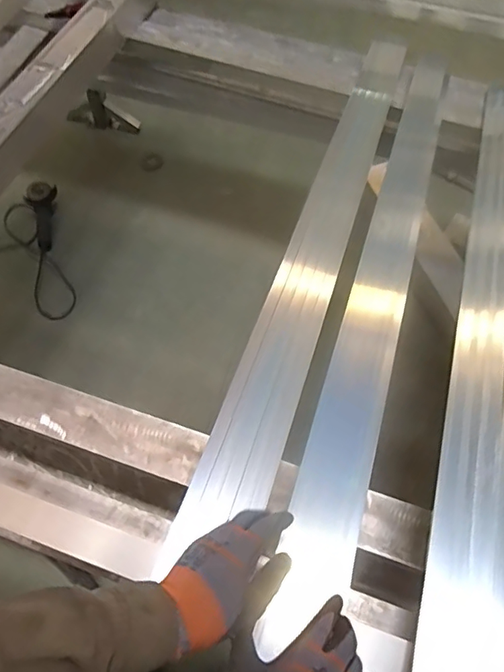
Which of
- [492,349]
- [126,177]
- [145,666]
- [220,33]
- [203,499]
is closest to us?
[145,666]

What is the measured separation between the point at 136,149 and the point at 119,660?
1.942 m

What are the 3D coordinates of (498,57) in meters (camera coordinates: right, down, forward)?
(1.105, -1.250, 2.178)

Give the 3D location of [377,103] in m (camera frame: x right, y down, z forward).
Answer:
(0.299, -0.554, 1.159)

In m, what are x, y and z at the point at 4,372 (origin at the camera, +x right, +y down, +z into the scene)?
(-0.491, 0.073, 0.963)

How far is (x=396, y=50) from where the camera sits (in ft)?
4.256

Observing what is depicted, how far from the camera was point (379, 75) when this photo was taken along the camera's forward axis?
1259mm

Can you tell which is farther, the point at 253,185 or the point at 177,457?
the point at 253,185

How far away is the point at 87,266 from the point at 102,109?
29.03 inches

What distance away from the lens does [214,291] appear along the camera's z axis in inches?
71.30

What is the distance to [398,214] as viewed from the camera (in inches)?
38.59

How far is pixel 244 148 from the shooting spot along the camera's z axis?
1.989m

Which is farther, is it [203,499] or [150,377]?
[150,377]

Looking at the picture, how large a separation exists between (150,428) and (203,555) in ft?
1.475

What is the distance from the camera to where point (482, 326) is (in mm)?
851

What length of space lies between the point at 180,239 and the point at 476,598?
161.3 centimetres

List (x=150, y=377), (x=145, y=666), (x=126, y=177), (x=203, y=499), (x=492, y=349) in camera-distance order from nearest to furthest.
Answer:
(x=145, y=666) < (x=203, y=499) < (x=492, y=349) < (x=150, y=377) < (x=126, y=177)

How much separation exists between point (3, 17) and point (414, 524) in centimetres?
146.5

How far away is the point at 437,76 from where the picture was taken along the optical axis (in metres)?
1.305

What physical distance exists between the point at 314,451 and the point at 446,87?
1224 millimetres

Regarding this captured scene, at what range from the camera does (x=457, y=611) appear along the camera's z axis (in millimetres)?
607

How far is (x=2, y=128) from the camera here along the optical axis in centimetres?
113.4

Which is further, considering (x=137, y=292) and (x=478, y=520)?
(x=137, y=292)
